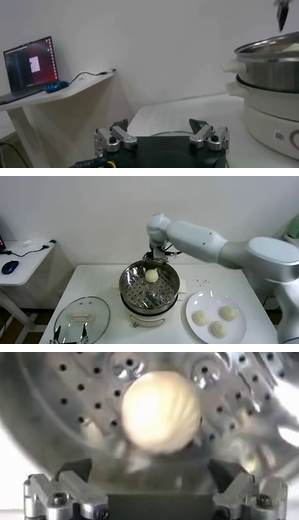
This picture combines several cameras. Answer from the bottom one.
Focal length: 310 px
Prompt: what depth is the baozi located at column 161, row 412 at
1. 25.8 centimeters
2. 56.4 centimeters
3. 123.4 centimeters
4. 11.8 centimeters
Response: 1.

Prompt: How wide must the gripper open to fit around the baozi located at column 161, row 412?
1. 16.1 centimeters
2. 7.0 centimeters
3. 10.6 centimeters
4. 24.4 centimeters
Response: 2.

